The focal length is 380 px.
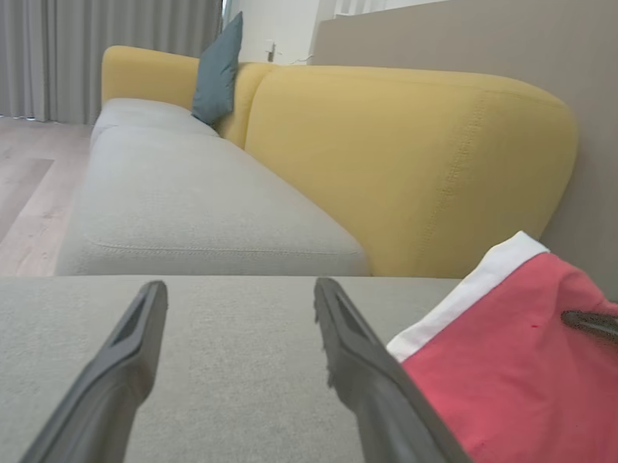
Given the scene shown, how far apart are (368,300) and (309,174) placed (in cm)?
66.8

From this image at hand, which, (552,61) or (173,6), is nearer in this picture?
(552,61)

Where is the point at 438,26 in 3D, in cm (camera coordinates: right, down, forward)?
(35.5, -57.0, 116.2)

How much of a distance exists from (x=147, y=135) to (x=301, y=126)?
51.2 cm

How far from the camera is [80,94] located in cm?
302.6

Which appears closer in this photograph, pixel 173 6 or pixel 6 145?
pixel 6 145

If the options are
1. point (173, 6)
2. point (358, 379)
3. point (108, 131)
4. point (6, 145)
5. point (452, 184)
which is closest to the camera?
point (358, 379)

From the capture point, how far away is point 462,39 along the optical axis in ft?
3.564

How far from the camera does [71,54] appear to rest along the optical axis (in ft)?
9.502

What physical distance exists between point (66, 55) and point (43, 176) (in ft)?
5.989

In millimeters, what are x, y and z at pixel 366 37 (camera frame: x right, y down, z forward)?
(200, -702, 1471)

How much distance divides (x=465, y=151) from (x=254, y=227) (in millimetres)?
374

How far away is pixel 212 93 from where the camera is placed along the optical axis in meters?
1.794

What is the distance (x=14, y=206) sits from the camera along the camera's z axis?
4.246 ft

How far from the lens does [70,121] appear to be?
10.010ft

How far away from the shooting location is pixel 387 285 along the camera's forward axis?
53.7 centimetres

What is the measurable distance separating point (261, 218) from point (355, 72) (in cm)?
55.7

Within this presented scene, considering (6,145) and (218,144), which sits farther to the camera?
(6,145)

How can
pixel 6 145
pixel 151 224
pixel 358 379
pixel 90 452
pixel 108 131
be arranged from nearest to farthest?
pixel 90 452, pixel 358 379, pixel 151 224, pixel 108 131, pixel 6 145

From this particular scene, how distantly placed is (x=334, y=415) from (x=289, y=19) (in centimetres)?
217.0

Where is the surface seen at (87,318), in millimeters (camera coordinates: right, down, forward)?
(-198, 79, 309)

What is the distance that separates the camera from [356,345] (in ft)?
0.259

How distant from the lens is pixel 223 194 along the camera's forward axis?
78.5 centimetres
